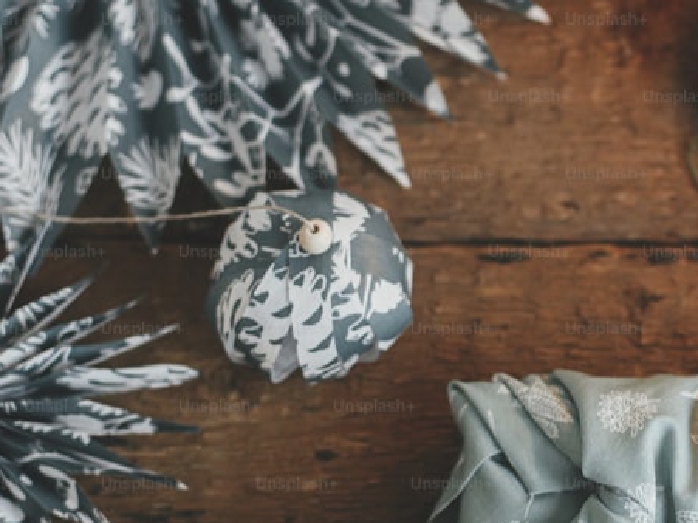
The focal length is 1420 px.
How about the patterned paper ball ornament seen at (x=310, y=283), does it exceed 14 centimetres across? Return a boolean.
false
